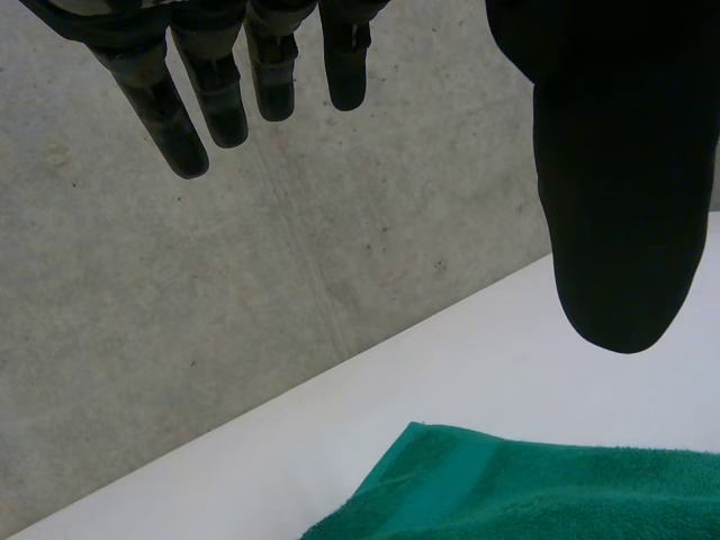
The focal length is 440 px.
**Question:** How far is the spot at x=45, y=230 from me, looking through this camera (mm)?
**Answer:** approx. 540 mm

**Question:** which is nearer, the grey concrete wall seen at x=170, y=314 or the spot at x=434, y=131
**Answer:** the grey concrete wall seen at x=170, y=314

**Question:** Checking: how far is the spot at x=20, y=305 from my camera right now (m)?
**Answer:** approx. 0.536 m

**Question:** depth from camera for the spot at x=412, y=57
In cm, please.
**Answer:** approx. 71.5 cm

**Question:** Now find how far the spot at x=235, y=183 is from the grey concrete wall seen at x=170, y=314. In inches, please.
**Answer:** approx. 7.9 in

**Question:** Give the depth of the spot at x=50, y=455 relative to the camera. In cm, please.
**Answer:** approx. 55.8 cm

